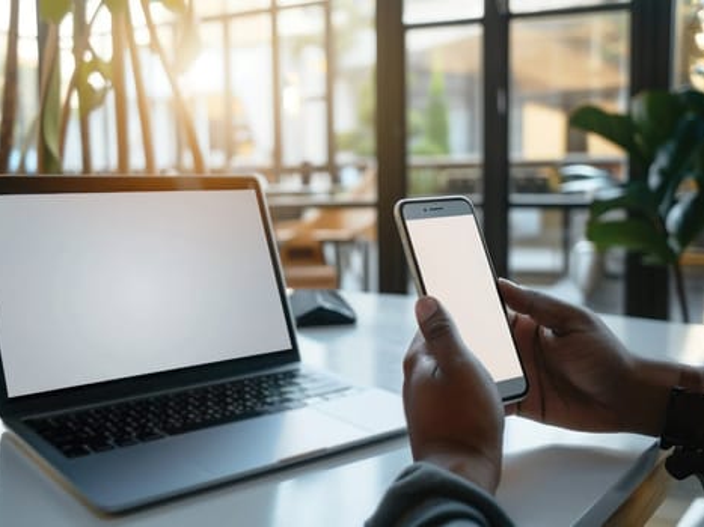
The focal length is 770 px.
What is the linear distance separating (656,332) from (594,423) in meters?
0.45

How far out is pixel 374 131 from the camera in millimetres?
3308

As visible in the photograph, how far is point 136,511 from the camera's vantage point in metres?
0.53

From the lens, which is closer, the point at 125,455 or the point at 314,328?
the point at 125,455

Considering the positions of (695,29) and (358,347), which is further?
(695,29)

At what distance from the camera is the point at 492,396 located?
553 mm

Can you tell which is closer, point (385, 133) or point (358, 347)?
point (358, 347)

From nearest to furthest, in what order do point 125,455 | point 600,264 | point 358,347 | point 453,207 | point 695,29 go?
point 125,455 < point 453,207 < point 358,347 < point 695,29 < point 600,264

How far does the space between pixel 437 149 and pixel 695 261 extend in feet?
3.94

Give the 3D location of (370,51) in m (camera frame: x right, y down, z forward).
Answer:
(0.08, -0.90, 3.27)

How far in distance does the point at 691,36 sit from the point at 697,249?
3.15ft

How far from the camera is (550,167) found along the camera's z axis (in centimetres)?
325

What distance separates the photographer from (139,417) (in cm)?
68

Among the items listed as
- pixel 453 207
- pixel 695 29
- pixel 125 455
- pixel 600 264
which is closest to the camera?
pixel 125 455

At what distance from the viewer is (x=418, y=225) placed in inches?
27.7

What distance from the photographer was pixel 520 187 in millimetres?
3206

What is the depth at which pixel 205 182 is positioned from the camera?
35.2 inches

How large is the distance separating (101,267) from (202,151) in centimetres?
48

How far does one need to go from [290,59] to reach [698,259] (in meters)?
2.69

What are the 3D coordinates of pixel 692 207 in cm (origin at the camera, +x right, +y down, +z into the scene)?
(99, -16, 225)

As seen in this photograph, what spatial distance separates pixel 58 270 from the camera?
76cm

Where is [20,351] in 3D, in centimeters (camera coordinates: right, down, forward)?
(-31, 8, 71)

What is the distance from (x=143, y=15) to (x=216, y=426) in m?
0.70
